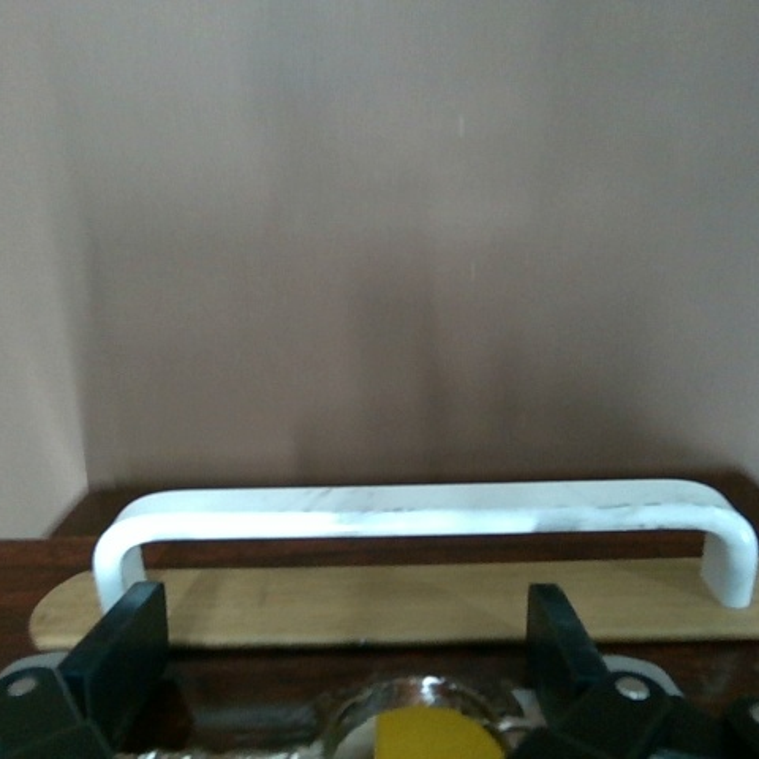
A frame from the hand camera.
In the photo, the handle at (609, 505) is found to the right of the gripper.
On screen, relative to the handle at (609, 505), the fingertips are lower.
